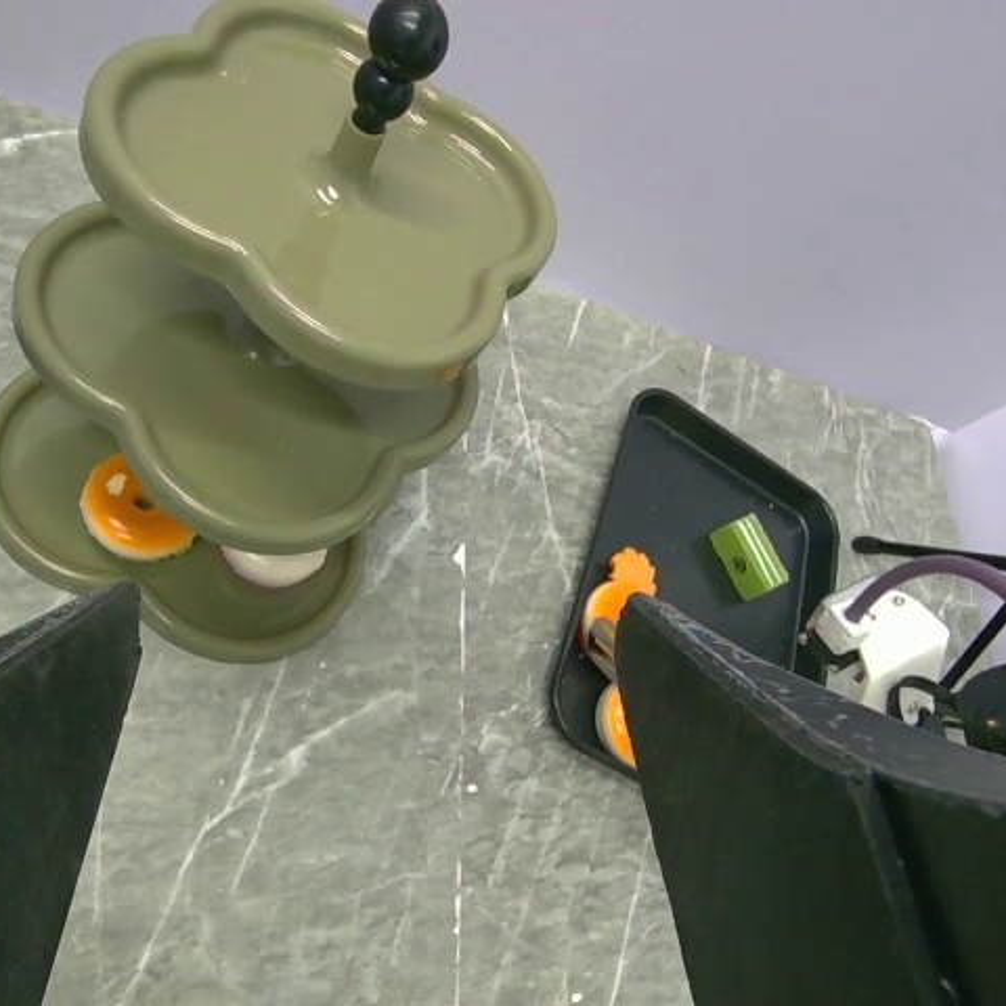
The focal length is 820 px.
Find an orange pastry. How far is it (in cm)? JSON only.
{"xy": [124, 518], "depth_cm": 47.9}
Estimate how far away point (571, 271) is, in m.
0.752
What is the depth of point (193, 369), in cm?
41.0
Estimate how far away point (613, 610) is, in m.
0.600
